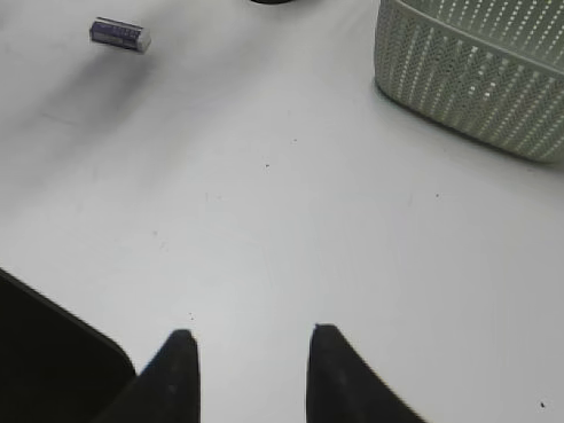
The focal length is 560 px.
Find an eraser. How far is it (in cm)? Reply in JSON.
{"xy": [119, 33], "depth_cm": 47.0}
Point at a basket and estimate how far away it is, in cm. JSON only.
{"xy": [488, 79], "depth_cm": 40.0}
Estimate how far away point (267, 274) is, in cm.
37.2
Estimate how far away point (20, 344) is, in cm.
104.9
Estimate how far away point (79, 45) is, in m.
0.475
